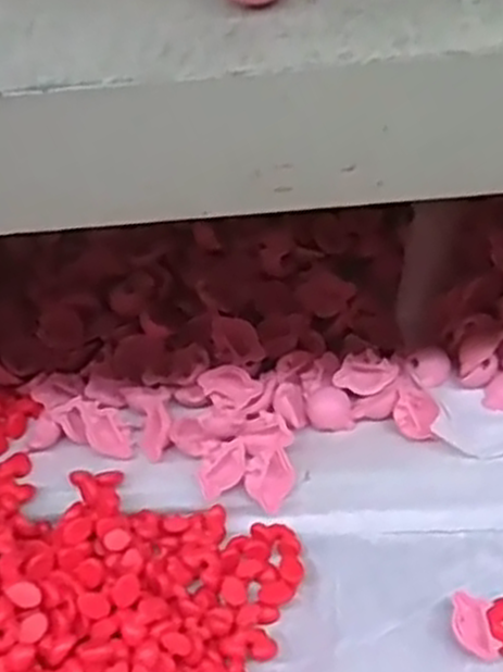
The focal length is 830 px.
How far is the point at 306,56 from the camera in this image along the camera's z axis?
0.953 feet

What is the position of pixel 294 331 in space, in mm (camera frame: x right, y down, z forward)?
(29, -3, 543)

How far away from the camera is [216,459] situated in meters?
0.497

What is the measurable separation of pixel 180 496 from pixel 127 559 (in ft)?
0.182

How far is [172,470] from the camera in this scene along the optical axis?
0.508 metres

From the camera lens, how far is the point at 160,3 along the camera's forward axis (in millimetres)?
326

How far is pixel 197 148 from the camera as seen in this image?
12.31 inches

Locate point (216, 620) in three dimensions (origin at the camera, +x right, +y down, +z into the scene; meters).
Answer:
(-0.018, 0.151, 0.437)

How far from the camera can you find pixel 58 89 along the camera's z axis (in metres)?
0.299

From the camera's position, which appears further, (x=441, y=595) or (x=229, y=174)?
(x=441, y=595)

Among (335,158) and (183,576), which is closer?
(335,158)

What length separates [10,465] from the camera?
525 mm

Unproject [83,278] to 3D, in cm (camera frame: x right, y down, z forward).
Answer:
(-11.7, -3.9, 60.1)

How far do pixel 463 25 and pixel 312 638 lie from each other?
12.26 inches

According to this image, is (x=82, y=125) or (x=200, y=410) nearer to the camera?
(x=82, y=125)

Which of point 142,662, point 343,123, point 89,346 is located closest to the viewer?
point 343,123

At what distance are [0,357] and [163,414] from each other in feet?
0.391

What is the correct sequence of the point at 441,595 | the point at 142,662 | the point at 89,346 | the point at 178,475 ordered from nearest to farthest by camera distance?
the point at 142,662, the point at 441,595, the point at 178,475, the point at 89,346

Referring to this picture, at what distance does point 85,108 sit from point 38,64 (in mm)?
25

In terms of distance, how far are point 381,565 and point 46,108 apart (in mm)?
303

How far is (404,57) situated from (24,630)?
317 mm

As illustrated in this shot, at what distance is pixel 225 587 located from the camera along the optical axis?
454 mm

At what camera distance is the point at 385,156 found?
31.2cm
